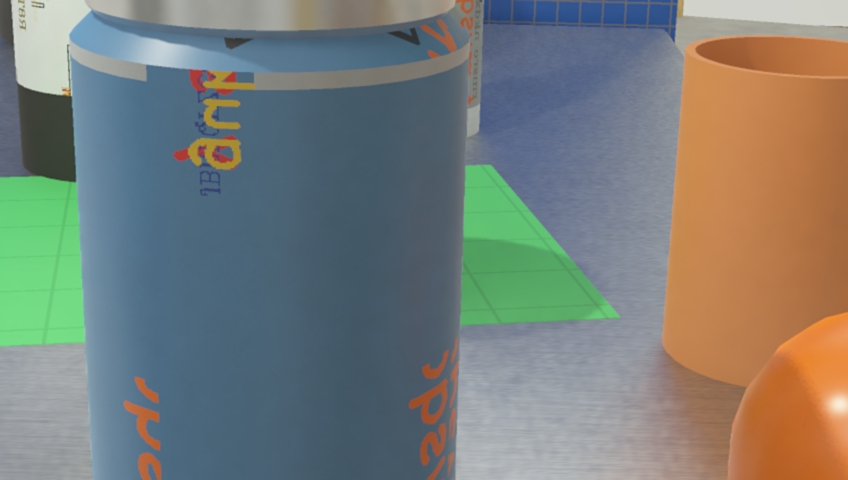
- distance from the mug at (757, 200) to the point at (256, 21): 224mm
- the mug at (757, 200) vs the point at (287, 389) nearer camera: The point at (287, 389)
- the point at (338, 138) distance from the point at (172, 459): 74mm
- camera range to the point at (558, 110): 820mm
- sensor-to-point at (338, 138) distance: 268mm
